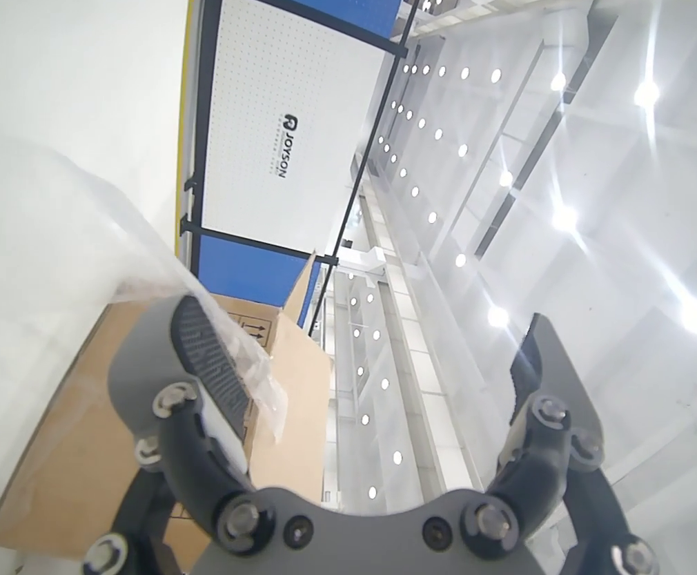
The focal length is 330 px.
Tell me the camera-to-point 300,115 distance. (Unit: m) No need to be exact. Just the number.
2.1
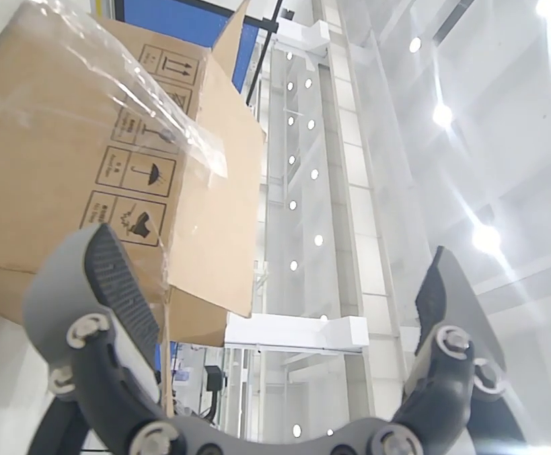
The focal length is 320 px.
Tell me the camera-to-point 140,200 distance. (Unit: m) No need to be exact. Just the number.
0.2
